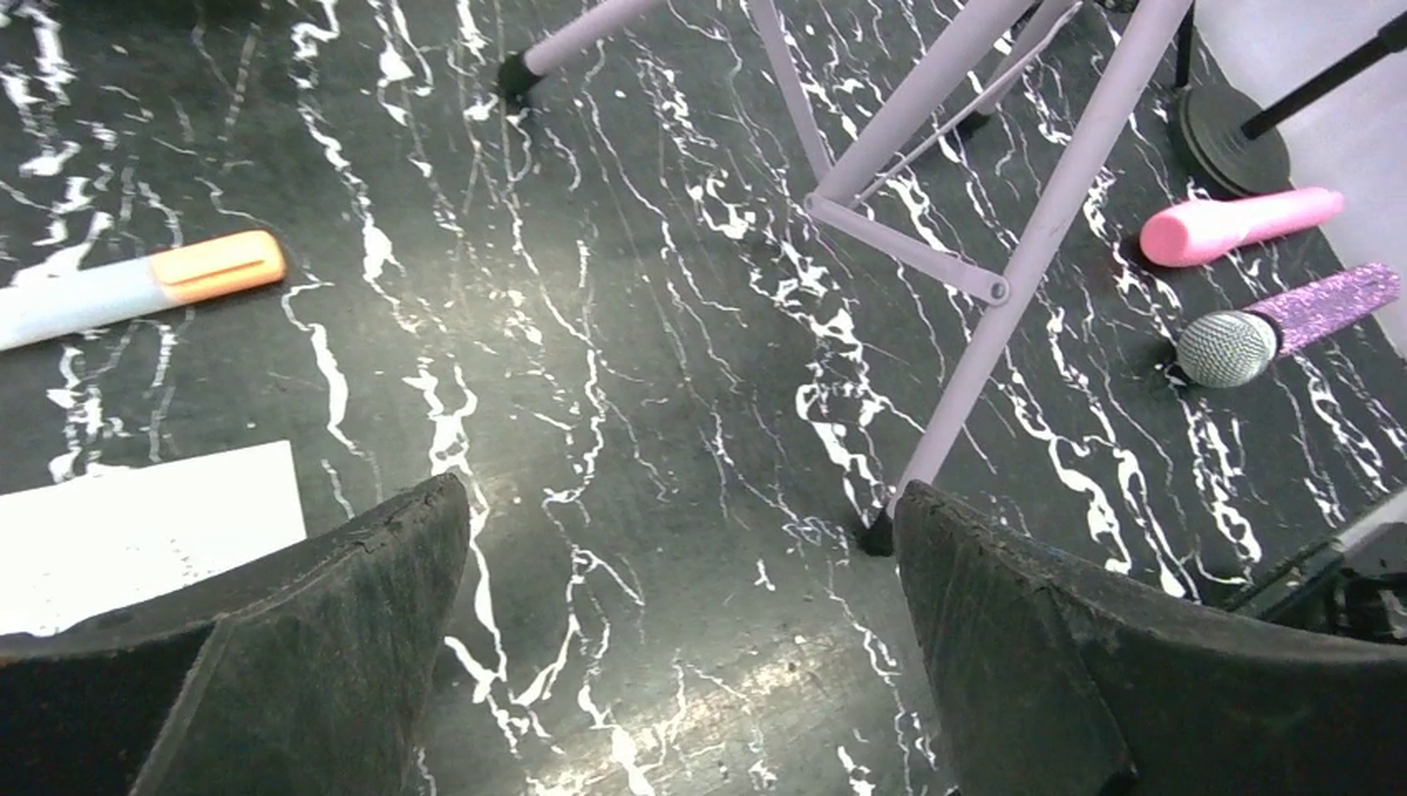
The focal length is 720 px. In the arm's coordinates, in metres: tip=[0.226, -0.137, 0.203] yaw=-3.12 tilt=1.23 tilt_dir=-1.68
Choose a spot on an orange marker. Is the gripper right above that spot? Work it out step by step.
Orange marker: pixel (65, 305)
Where the gripper would land: (544, 577)
Error right in the picture: about -0.199 m
Error up in the picture: about 0.098 m
Picture right, in the arm's axes = (cos(yaw), sin(yaw)) = (cos(-3.12), sin(-3.12)) = (-1.000, -0.022)
Picture up, in the arm's axes = (-sin(yaw), cos(yaw)) = (0.022, -1.000)
Move = error right * picture right + error up * picture up = -0.199 * (-1.000, -0.022) + 0.098 * (0.022, -1.000) = (0.201, -0.094) m
New position = tip + move = (0.226, -0.137) + (0.201, -0.094) = (0.427, -0.231) m
Distance to move = sqrt(0.201^2 + (-0.094)^2) = 0.222 m
Lined up (within 0.02 m)? 0.222 >= 0.02, so no
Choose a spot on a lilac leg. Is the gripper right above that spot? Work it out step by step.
Lilac leg: pixel (1115, 83)
Where the gripper would land: (544, 577)
Error right in the picture: about 0.147 m
Error up in the picture: about 0.144 m
Picture right, in the arm's axes = (cos(yaw), sin(yaw)) = (cos(-3.12), sin(-3.12)) = (-1.000, -0.022)
Picture up, in the arm's axes = (-sin(yaw), cos(yaw)) = (0.022, -1.000)
Move = error right * picture right + error up * picture up = 0.147 * (-1.000, -0.022) + 0.144 * (0.022, -1.000) = (-0.144, -0.147) m
New position = tip + move = (0.226, -0.137) + (-0.144, -0.147) = (0.082, -0.284) m
Distance to move = sqrt((-0.144)^2 + (-0.147)^2) = 0.206 m
Lined up (within 0.02 m)? 0.206 >= 0.02, so no
